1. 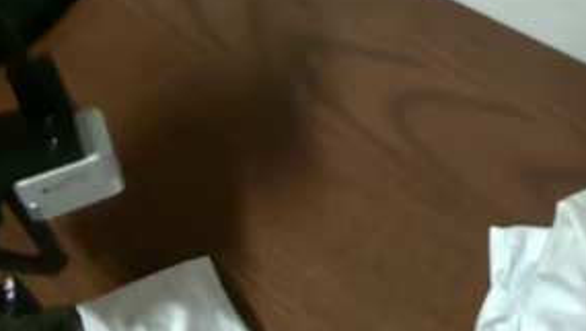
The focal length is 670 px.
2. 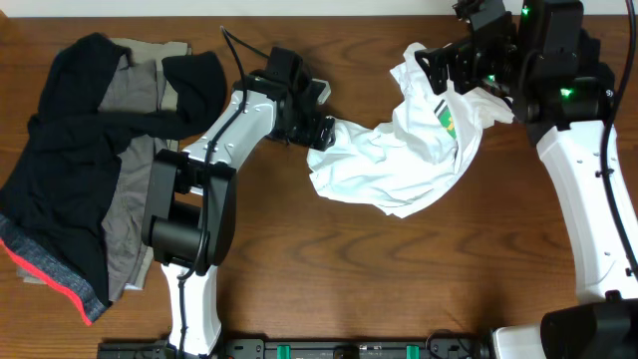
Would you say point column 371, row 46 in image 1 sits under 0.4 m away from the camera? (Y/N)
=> N
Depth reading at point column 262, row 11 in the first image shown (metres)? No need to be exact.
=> 0.53 m
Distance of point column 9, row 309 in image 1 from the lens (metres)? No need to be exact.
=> 0.30 m
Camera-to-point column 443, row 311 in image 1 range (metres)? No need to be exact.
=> 0.40 m
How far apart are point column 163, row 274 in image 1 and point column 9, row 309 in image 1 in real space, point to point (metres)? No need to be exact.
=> 0.13 m
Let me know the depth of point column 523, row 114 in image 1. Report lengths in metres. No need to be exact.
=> 0.45 m
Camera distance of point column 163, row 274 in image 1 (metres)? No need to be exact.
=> 0.43 m
